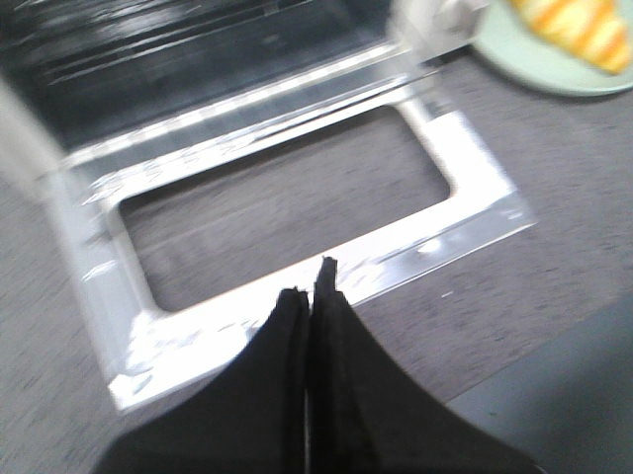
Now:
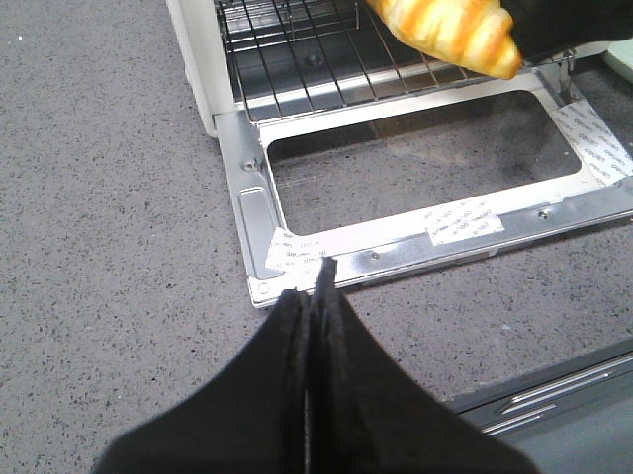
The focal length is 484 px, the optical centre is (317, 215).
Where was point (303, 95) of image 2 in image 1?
[157, 133]
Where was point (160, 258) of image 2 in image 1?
[10, 355]
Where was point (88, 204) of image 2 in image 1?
out of view
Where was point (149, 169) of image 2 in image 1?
out of view
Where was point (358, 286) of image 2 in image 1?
hidden
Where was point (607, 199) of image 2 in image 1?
[486, 223]
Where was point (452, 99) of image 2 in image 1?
[324, 120]
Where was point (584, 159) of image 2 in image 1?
[460, 178]
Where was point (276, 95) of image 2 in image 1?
[121, 137]
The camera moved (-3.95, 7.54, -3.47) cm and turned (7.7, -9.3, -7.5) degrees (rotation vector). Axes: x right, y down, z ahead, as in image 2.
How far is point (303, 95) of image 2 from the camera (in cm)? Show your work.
In image 1: (157, 133)
Lens distortion: small
Without the rotation = (157, 133) rotated by (-7.7, 9.3, 7.5) degrees = (249, 186)
Disparity in y = 186 − 95 = 91 px
Pixels from centre = 186 − 215 = -29 px
Depth = (focal length × move down − pixels from centre × move ahead) / disparity = (484 × 7.54 − (-29) × (-3.47)) / 91 = (3649.36 − 100.63) / 91 = 3548.73 / 91 = 39.0 cm
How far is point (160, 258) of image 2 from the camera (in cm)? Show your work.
In image 1: (10, 355)
Lens distortion: small
Without the rotation = (10, 355) rotated by (-7.7, 9.3, 7.5) degrees = (82, 377)
Disparity in y = 377 − 258 = 119 px
Pixels from centre = 377 − 215 = 162 px
Depth = (focal length × move down − pixels from centre × move ahead) / disparity = (484 × 7.54 − 162 × (-3.47)) / 119 = (3649.36 − (-562.14)) / 119 = 4211.5 / 119 = 35.4 cm
